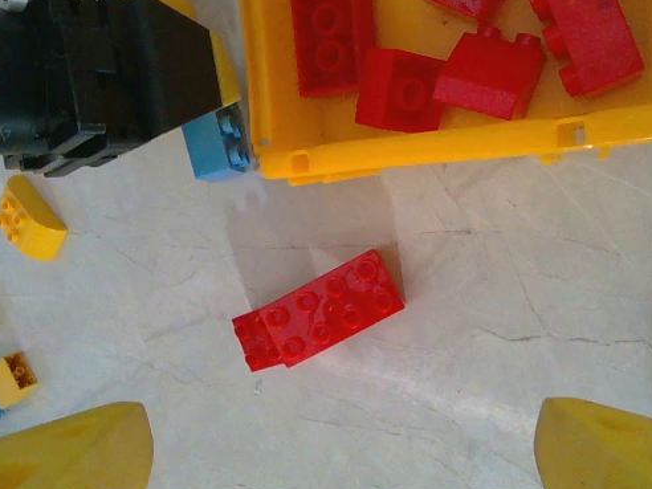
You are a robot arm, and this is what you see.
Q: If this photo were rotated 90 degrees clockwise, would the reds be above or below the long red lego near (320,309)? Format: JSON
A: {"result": "below"}
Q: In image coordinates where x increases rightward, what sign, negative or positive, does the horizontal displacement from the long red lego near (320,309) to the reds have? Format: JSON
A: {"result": "positive"}
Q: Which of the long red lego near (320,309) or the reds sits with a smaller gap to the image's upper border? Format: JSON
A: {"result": "the reds"}
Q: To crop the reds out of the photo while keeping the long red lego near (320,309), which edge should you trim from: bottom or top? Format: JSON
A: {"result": "top"}
